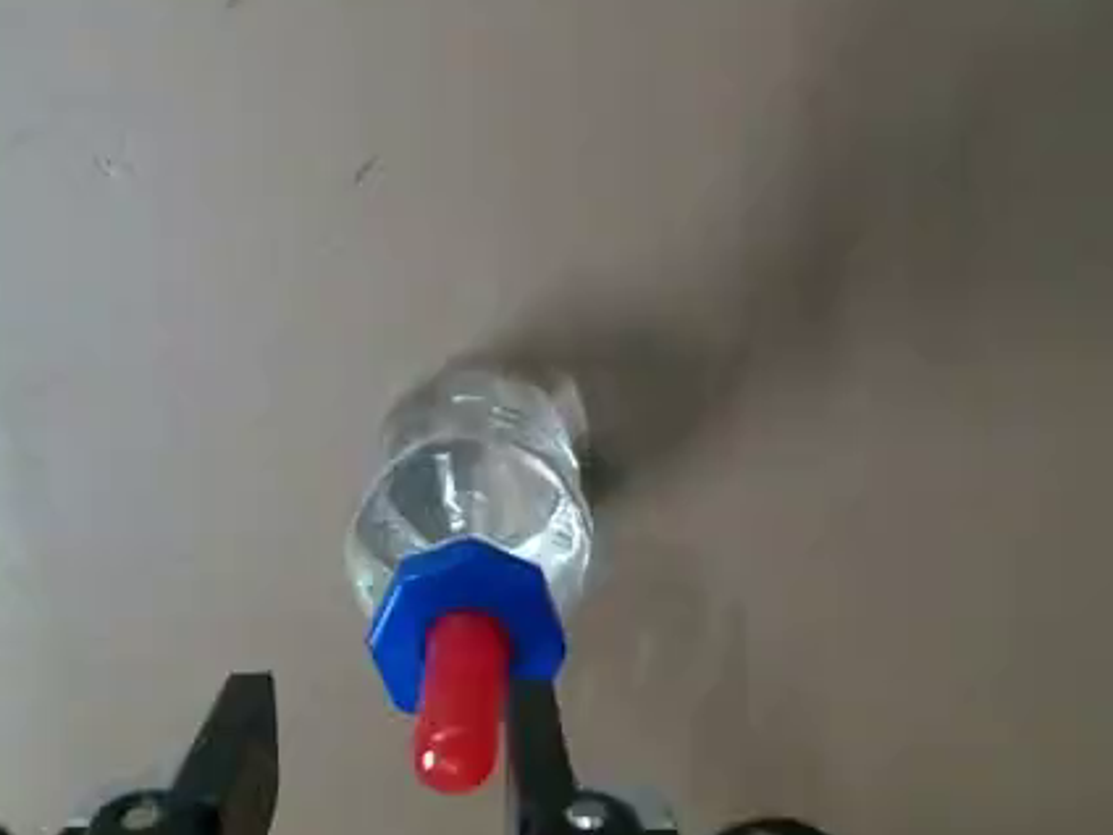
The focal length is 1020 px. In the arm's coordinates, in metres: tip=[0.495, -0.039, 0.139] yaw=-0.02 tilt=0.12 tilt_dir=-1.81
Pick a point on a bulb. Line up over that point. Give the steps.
Bulb: at (458, 697)
Going straight down, the gripper lands at: (407, 633)
Offset right in the image ≈ 0.010 m
Offset up in the image ≈ -0.001 m
Image right, in the arm's axes = (cos(yaw), sin(yaw)) = (cos(-0.02), sin(-0.02)) = (1.000, -0.020)
Image up, in the arm's axes = (-sin(yaw), cos(yaw)) = (0.020, 1.000)
Move = offset right * image right + offset up * image up = 0.010 * (1.000, -0.020) + (-0.001) * (0.020, 1.000) = (0.010, -0.001) m
New position = tip + move = (0.495, -0.039) + (0.010, -0.001) = (0.505, -0.040) m
Length of the move = sqrt(0.010^2 + (-0.001)^2) = 0.010 m
Lined up before the move (within 0.02 m)? 0.010 < 0.02, so yes
